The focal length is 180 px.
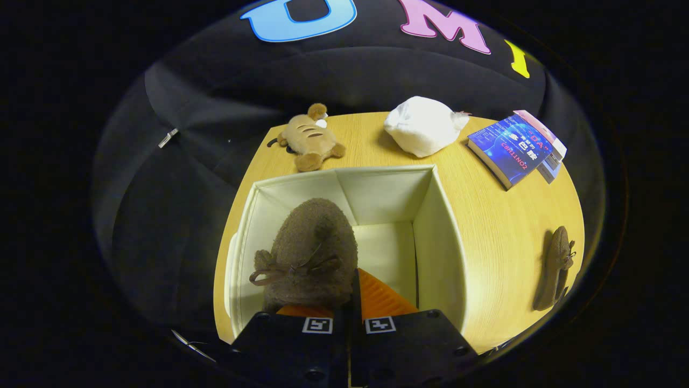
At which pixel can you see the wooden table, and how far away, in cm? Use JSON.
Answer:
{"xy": [495, 226], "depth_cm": 25.1}

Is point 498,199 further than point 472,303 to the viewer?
Yes

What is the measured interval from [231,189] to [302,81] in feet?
2.050

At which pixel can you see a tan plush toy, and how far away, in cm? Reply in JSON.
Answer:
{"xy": [309, 140], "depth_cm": 36.8}

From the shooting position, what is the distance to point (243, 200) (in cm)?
40.3

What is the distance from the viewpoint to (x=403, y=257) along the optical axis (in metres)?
0.258

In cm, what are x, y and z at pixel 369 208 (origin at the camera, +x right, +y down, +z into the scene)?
(2.9, 1.2, 24.6)

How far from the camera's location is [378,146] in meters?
0.400

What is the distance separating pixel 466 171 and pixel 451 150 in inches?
3.01

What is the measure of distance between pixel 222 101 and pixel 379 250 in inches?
30.02

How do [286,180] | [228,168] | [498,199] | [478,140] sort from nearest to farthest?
1. [286,180]
2. [498,199]
3. [478,140]
4. [228,168]

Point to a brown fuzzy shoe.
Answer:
[312, 248]

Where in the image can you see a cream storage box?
(436, 226)

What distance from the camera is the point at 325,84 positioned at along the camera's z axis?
17.16 inches

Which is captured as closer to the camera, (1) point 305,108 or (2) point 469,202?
(2) point 469,202

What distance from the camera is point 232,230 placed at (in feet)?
1.168

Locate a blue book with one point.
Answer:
(514,148)

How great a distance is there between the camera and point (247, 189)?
42.1 centimetres

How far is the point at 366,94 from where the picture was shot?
471 mm

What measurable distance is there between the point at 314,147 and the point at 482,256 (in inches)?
16.52

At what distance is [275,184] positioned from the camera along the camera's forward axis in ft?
0.637

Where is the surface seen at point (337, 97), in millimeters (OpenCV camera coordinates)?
(-39, -389, 485)
